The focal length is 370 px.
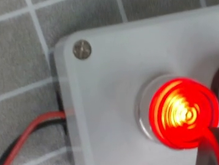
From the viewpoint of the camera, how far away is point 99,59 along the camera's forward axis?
139 mm

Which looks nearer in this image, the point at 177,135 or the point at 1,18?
the point at 177,135

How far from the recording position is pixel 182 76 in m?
0.145

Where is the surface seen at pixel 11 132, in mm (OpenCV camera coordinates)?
(-52, 27, 196)

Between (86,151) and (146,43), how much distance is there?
0.046 meters

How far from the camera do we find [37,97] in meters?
0.199

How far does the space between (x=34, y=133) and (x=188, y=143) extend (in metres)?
0.095

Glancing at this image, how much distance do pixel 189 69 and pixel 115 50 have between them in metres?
0.030

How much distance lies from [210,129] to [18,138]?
11.1 cm

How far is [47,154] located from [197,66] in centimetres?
9.9

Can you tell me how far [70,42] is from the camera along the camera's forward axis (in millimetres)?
134

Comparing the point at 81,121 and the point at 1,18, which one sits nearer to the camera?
the point at 81,121

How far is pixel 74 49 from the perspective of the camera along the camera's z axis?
0.135 meters

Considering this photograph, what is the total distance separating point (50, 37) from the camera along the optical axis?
0.199 m

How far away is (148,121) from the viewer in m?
0.136

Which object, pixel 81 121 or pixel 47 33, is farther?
pixel 47 33

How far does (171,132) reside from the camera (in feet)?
0.428

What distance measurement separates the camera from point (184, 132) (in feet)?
0.431

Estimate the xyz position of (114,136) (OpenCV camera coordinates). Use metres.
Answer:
(0.002, 0.021, 0.142)

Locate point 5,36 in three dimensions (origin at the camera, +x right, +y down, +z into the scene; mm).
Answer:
(-55, -24, 193)

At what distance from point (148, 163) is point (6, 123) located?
0.086 m
